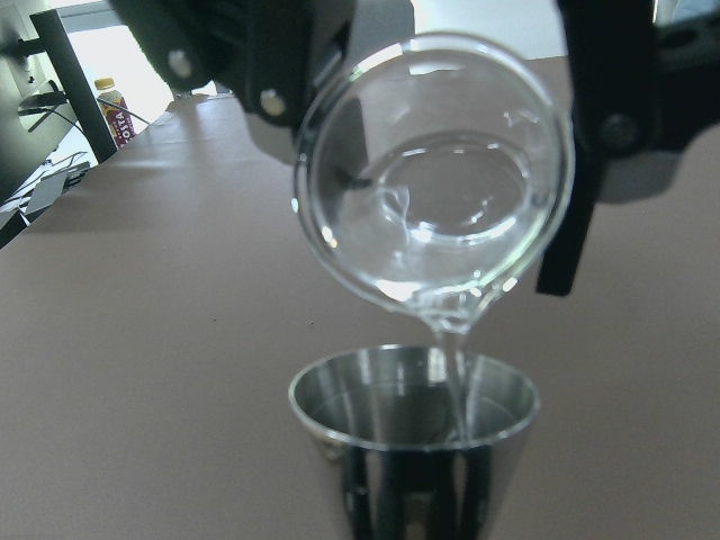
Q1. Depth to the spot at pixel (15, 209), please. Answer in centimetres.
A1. 88.1

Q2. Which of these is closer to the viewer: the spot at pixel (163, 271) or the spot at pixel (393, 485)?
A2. spot at pixel (393, 485)

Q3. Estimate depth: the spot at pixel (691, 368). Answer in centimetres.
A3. 36.7

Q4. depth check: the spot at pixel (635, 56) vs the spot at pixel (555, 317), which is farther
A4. spot at pixel (555, 317)

